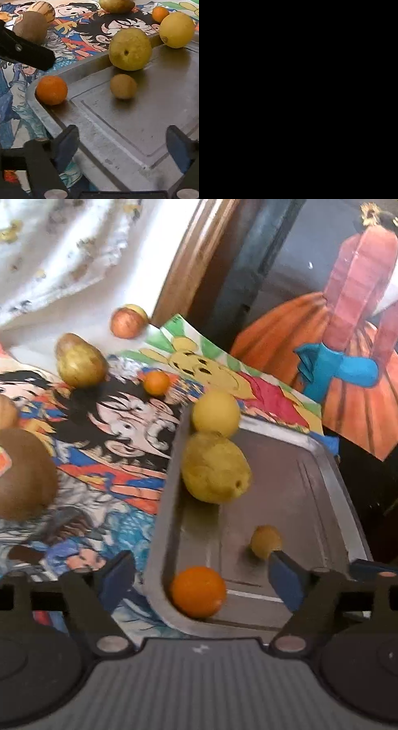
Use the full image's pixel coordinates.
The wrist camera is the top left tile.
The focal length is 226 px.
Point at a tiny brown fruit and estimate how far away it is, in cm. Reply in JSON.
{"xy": [124, 85], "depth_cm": 23.2}
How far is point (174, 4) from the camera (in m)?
0.531
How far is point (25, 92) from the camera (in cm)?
24.1
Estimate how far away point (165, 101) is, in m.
0.239
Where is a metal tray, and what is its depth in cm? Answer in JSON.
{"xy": [180, 109], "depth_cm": 22.9}
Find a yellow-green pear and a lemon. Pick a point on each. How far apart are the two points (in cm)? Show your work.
Yellow-green pear: pixel (130, 48), depth ≈ 25.4 cm
Lemon: pixel (176, 30), depth ≈ 31.6 cm
Difference across the image ≈ 7.8 cm
Depth difference = 31.6 - 25.4 = 6.2 cm
Straight-line distance = sqrt(difference across the image^2 + depth difference^2) = sqrt(7.8^2 + 6.2^2) = 10.0 cm
